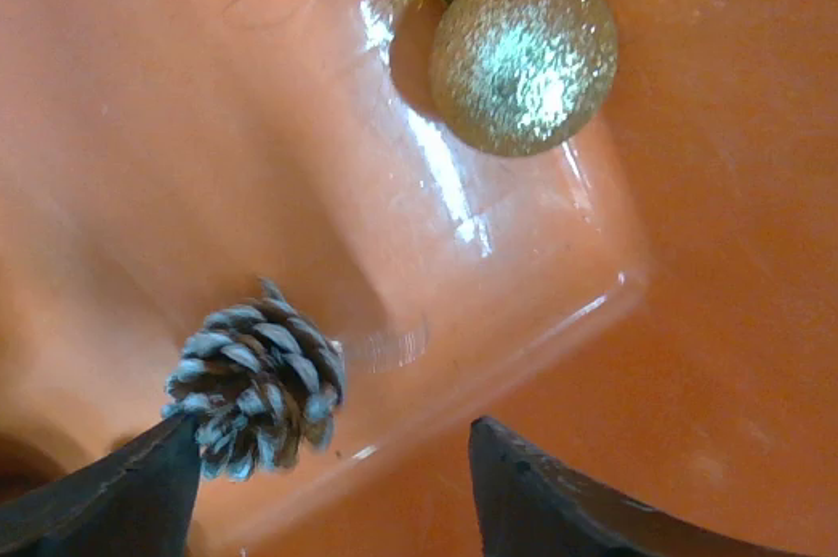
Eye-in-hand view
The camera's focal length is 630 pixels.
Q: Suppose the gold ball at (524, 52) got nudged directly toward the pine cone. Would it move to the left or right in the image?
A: left
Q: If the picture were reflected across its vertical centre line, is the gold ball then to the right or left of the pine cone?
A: left
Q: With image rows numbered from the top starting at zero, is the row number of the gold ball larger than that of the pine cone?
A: no
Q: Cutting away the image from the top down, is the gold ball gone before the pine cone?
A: yes
